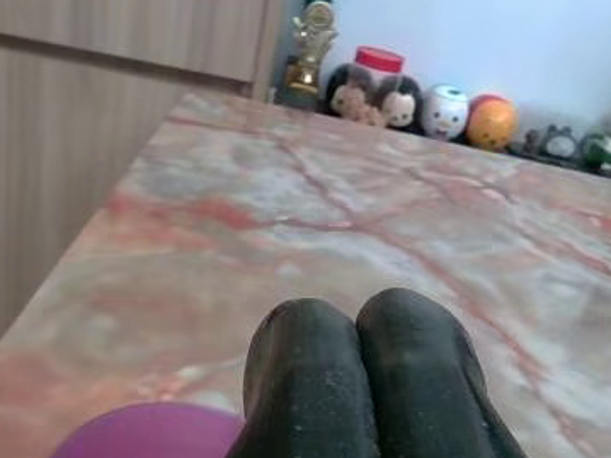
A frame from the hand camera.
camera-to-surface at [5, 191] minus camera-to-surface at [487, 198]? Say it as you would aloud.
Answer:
thirty-three centimetres
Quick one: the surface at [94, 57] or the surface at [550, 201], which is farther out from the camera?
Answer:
the surface at [94, 57]
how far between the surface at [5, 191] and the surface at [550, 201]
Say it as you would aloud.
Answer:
seventy-nine centimetres
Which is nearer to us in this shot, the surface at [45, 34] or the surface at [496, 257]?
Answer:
the surface at [496, 257]
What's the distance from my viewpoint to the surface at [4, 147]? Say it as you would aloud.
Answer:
one hundred three centimetres
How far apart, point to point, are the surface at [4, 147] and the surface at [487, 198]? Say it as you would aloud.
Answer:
seventy-one centimetres
